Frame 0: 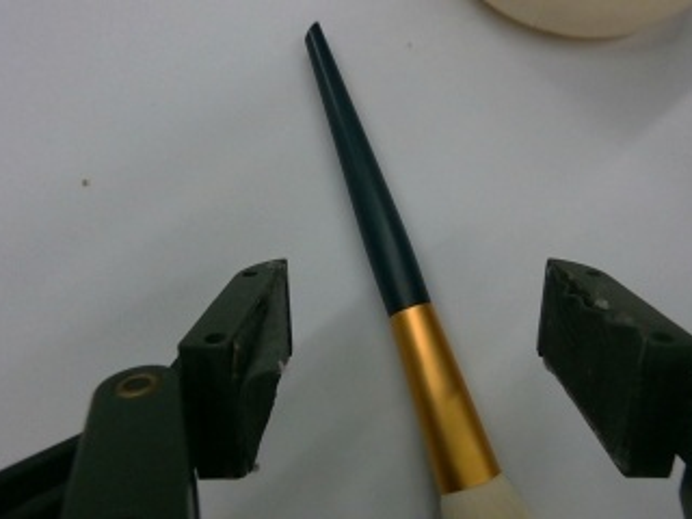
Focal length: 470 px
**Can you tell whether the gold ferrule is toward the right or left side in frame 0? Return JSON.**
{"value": "right"}

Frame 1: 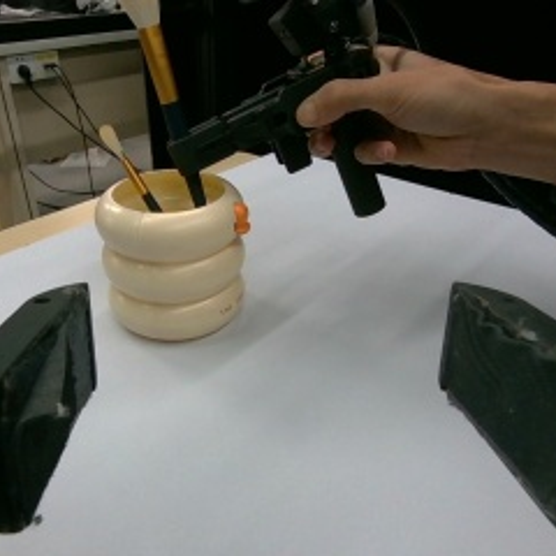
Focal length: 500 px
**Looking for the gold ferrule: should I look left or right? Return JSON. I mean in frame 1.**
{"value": "left"}

